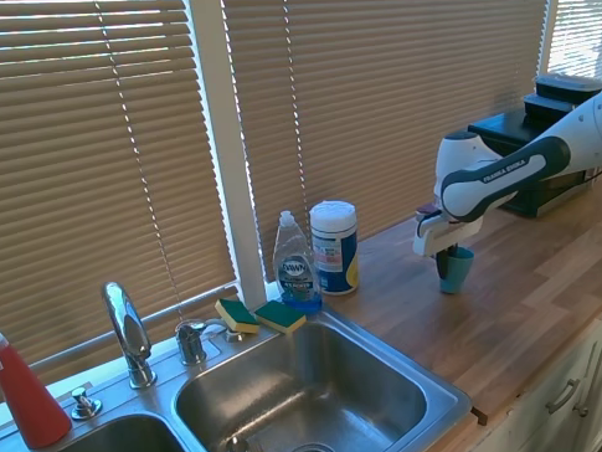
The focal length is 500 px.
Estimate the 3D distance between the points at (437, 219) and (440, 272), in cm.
16.3
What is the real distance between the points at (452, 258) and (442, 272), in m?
0.040
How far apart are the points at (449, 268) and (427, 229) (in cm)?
17.0
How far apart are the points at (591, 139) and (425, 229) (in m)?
0.380
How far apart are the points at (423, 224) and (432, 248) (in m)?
0.066
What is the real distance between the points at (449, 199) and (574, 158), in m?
0.225
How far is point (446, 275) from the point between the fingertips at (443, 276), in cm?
1.7
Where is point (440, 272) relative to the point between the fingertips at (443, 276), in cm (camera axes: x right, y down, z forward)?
-1.0, -0.9, -1.1
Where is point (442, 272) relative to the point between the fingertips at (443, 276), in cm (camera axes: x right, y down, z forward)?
-0.6, -0.9, -1.9
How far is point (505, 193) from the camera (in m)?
0.861
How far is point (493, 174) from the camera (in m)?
0.860
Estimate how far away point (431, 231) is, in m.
1.054
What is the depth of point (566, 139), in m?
0.788
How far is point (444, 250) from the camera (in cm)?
113.2
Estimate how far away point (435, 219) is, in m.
1.068
